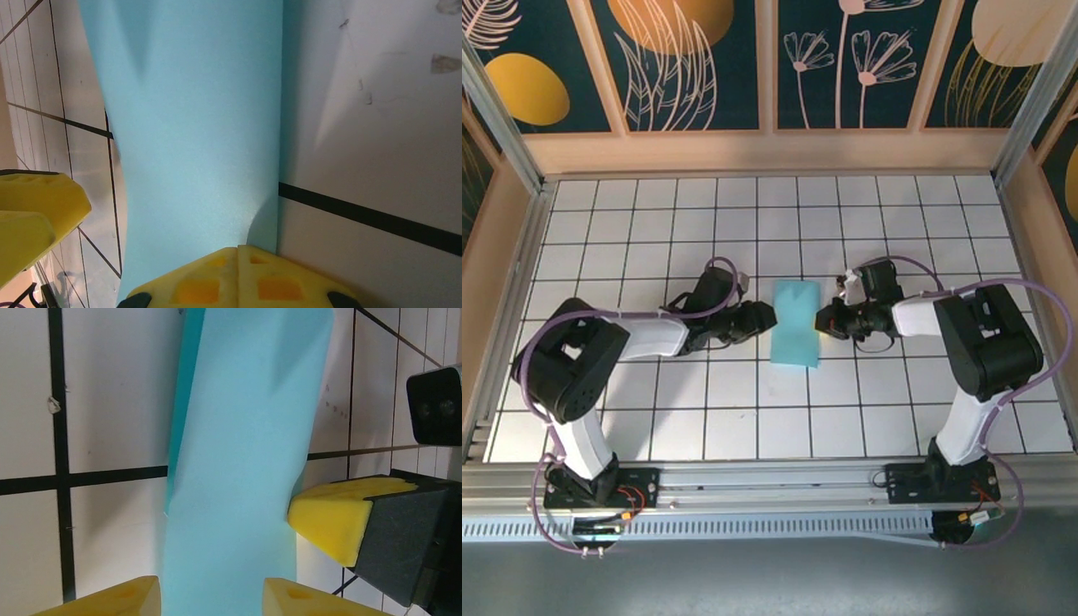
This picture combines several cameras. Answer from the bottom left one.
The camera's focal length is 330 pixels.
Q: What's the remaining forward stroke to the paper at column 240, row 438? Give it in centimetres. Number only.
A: 6.6
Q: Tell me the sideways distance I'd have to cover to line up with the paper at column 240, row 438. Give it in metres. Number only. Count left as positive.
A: -0.013
